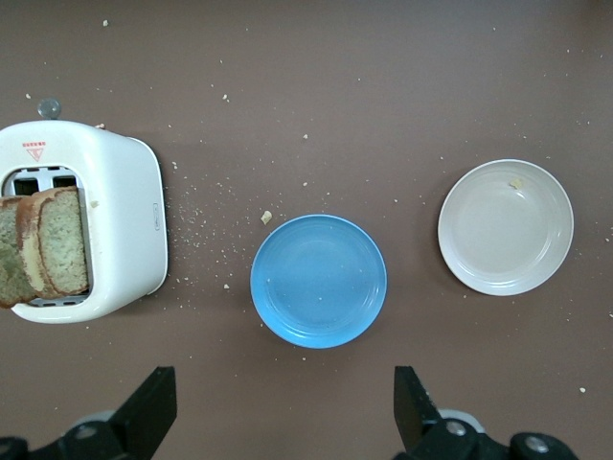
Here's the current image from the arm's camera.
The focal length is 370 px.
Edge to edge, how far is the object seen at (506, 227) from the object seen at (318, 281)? 8.5 centimeters
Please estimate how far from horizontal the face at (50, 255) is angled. 71 degrees
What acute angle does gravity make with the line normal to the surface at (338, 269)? 3 degrees
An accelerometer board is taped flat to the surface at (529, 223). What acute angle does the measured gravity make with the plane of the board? 86 degrees
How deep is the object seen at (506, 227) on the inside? 1.4 centimeters
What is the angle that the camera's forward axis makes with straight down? 4 degrees
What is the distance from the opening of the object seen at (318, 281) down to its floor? 1.8 centimeters
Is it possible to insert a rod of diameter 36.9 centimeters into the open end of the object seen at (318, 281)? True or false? False
